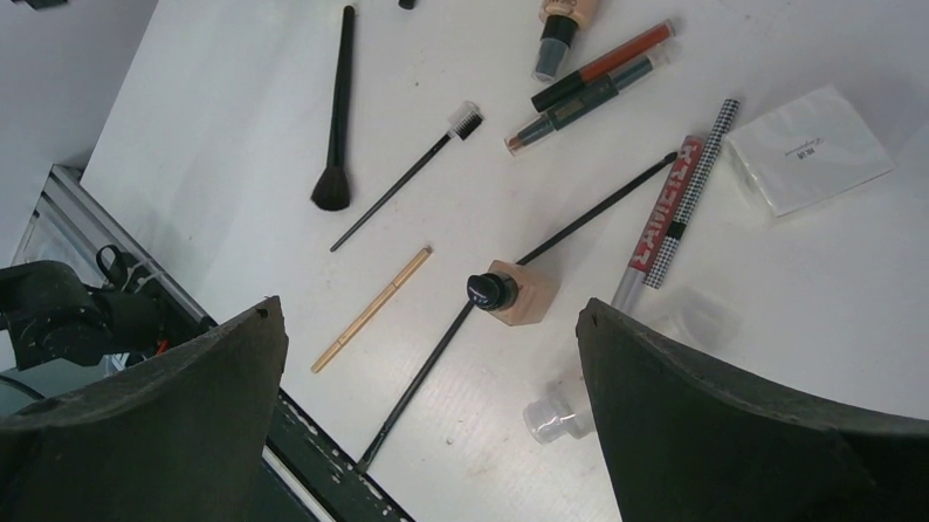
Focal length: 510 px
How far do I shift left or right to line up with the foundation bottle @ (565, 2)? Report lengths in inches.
3.5 in right

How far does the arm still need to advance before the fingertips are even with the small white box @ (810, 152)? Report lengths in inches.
approx. 4.7 in

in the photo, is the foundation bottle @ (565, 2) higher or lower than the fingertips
higher

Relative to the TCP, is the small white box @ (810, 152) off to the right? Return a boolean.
true

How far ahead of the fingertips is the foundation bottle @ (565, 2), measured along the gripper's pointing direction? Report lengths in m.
approx. 0.264 m

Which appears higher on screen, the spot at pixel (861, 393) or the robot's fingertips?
the robot's fingertips

